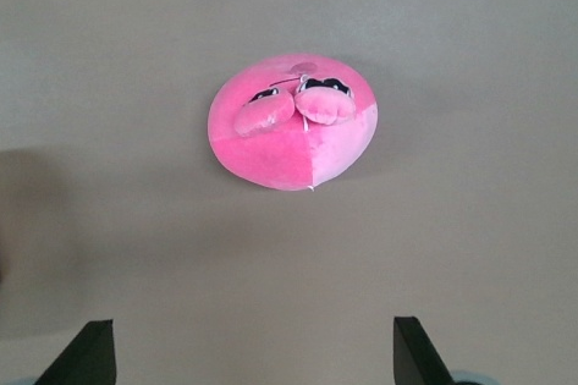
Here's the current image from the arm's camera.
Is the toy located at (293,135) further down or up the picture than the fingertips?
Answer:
up
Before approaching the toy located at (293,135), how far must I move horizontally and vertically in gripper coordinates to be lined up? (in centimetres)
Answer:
right by 2.0; up by 4.5
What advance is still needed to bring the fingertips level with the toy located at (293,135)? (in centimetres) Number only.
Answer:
29.1
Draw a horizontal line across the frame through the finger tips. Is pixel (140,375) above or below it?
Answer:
below
